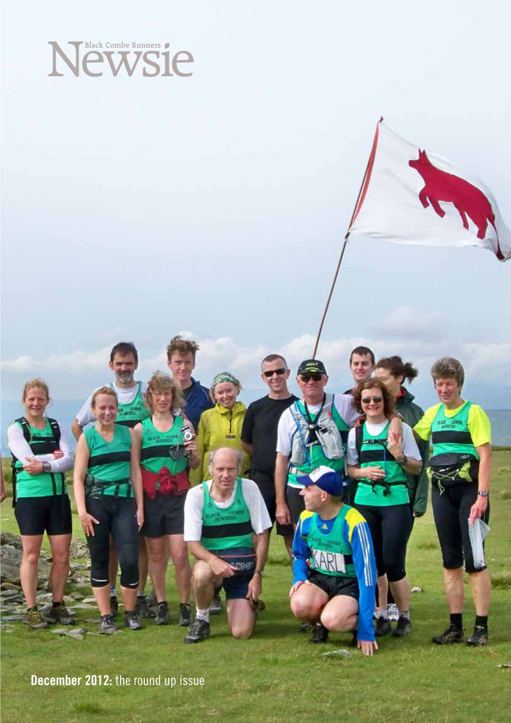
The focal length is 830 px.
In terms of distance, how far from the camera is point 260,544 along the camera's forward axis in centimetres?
806

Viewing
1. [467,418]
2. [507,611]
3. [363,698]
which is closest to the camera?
[363,698]

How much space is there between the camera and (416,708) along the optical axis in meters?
5.73

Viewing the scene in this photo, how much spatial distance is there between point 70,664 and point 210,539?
69.0 inches

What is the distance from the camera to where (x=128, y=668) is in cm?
691

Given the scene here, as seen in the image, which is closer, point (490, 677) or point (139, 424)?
point (490, 677)

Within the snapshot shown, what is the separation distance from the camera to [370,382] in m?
7.79

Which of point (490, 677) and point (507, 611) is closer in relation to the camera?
point (490, 677)

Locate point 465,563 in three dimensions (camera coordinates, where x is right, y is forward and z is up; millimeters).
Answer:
(1957, 7738, -1886)

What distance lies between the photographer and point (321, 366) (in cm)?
840

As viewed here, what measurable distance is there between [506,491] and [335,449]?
1486 centimetres

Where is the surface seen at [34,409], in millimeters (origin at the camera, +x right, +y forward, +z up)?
(-2309, 8656, -499)

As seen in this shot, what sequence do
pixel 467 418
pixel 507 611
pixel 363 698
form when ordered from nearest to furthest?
pixel 363 698 < pixel 467 418 < pixel 507 611

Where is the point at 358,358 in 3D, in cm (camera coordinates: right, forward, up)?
(113, 909, 3)

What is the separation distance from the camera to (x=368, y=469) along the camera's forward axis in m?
7.75

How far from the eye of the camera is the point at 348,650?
7.25 meters

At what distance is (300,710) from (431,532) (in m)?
11.6

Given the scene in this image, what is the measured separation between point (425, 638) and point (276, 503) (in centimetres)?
201

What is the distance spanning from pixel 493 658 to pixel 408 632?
41.9 inches

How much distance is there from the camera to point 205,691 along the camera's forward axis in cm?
623

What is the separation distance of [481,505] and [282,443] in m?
2.09

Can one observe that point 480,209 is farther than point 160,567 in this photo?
Yes

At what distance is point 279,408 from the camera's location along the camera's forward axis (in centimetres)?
898
